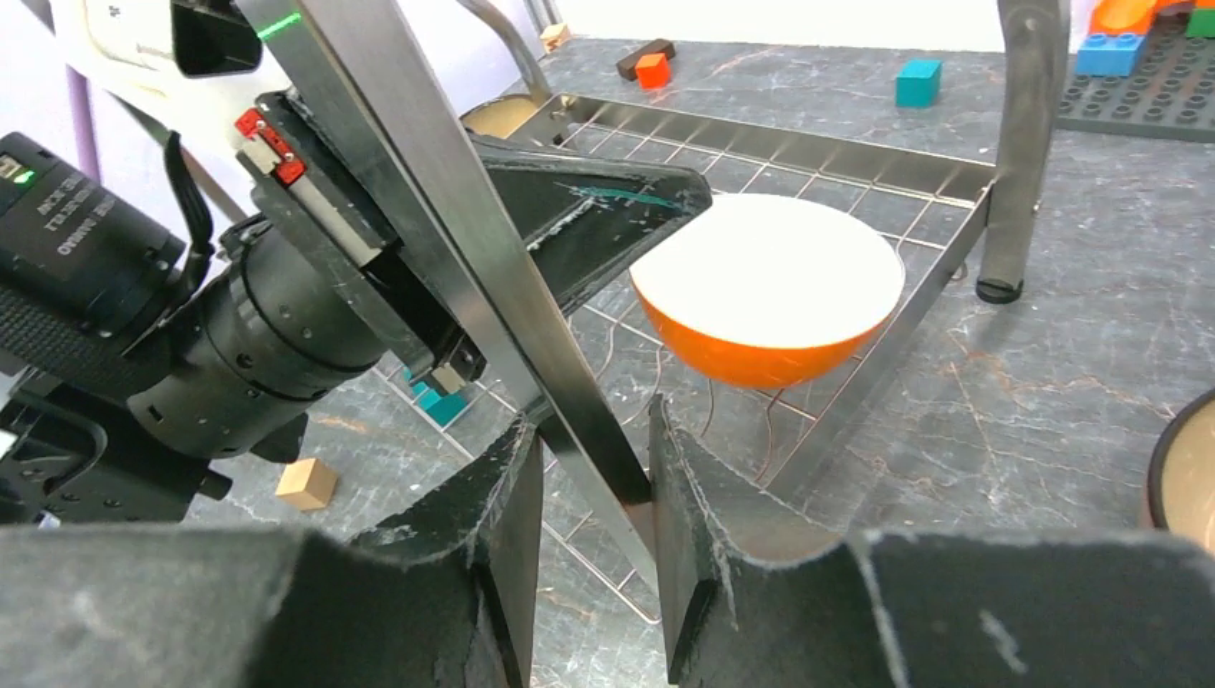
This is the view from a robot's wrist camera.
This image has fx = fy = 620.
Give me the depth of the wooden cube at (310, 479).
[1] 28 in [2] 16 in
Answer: [2] 16 in
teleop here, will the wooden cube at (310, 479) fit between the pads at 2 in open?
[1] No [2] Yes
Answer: [2] Yes
